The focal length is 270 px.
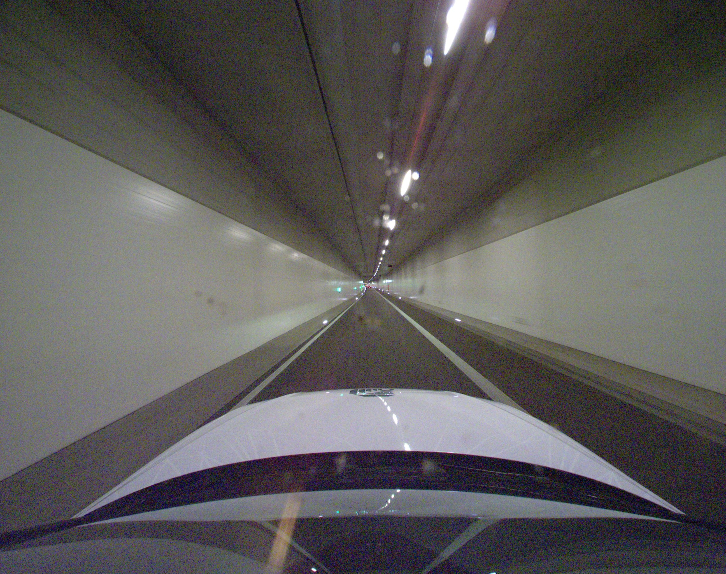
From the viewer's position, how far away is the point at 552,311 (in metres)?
6.81

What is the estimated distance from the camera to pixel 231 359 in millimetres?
5703

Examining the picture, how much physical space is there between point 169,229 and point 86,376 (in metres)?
2.16

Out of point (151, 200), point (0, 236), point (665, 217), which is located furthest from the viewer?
point (665, 217)

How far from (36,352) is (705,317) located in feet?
25.0

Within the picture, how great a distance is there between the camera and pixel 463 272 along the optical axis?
43.9 feet

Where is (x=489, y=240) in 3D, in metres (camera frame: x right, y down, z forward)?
(4.61, -1.67, 10.34)

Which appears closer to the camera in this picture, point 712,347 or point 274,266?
point 712,347

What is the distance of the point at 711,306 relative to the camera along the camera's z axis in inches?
142

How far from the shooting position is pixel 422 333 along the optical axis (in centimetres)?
878

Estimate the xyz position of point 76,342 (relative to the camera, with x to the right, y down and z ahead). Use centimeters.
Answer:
(-297, 57, 276)

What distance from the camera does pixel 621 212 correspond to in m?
4.83

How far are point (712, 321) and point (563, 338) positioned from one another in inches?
117

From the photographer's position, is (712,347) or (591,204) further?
(591,204)

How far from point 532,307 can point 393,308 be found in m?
12.8

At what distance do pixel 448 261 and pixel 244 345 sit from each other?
12517mm

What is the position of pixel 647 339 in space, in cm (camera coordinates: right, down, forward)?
(457, 87, 445)

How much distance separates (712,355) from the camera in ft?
11.8

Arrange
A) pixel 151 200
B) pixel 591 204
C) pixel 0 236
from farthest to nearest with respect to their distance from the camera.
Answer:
1. pixel 591 204
2. pixel 151 200
3. pixel 0 236

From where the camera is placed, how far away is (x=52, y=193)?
261 centimetres

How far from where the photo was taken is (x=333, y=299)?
20.3 metres

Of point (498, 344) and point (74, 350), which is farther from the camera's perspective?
point (498, 344)

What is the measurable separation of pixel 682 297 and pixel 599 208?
2.14 m
